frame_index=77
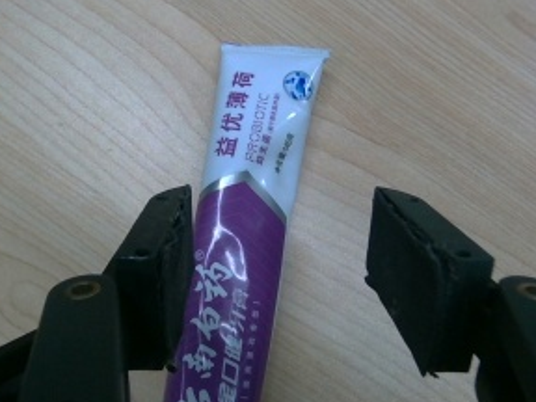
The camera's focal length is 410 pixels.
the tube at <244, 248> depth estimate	14 centimeters
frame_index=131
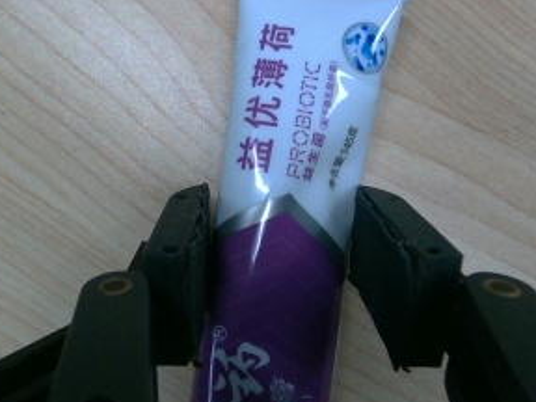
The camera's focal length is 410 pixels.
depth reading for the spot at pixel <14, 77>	11 centimeters
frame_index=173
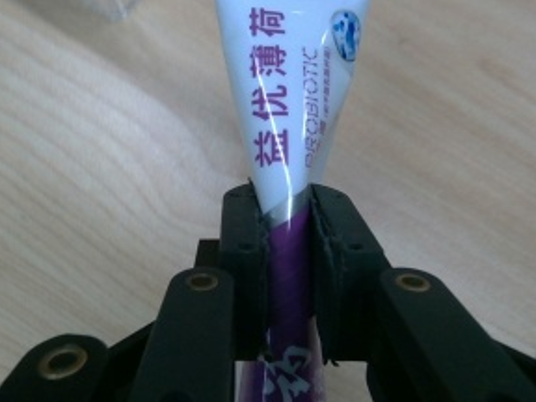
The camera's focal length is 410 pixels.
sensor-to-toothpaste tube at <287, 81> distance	9 centimeters
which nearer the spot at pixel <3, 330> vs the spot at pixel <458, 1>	the spot at pixel <3, 330>
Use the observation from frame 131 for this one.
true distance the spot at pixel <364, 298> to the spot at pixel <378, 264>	1 centimeter
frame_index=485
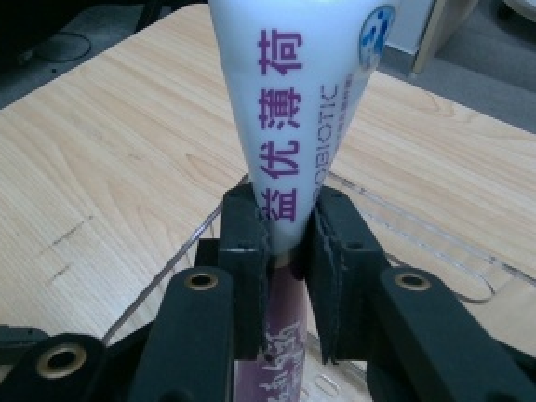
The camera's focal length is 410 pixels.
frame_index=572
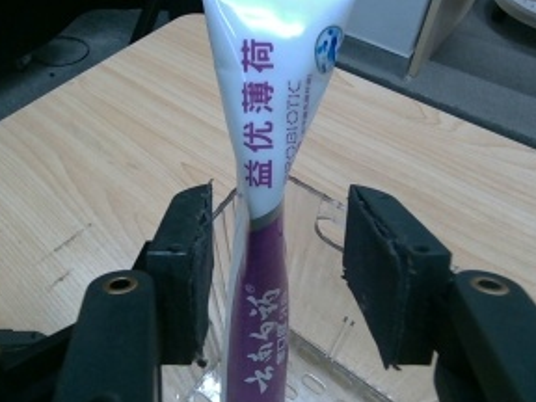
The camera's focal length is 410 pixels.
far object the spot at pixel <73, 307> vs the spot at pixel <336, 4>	the spot at pixel <73, 307>
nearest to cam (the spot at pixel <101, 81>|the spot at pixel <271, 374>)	the spot at pixel <271, 374>
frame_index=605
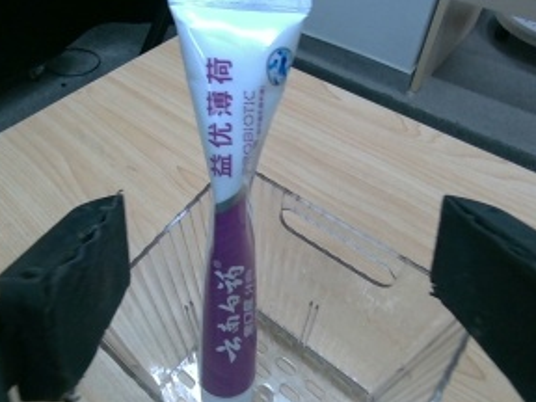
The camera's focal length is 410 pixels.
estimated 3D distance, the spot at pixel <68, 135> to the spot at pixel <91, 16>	129 centimeters
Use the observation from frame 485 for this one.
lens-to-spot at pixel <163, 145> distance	30 centimeters
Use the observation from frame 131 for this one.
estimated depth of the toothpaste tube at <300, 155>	9 centimeters
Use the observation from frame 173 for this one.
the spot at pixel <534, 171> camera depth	18 centimeters
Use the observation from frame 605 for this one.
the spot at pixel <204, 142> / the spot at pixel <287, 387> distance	16 centimeters
